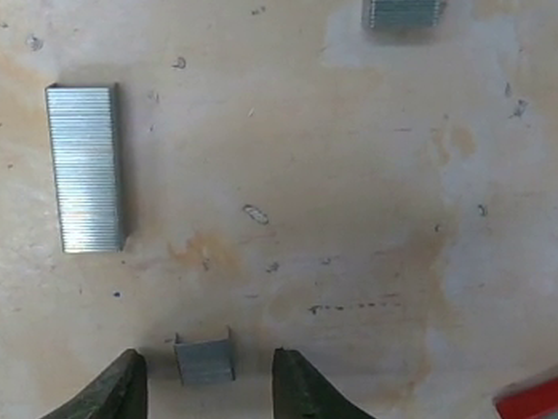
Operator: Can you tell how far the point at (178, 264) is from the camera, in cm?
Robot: Around 13.9 cm.
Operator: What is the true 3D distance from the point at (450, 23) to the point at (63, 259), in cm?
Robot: Roughly 9.4 cm in a straight line.
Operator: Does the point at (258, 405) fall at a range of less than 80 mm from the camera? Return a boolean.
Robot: false
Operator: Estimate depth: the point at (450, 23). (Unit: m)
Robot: The depth is 0.128 m.
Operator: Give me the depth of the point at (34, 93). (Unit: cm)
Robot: About 12.5 cm from the camera.
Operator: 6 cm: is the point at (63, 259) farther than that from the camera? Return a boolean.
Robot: true
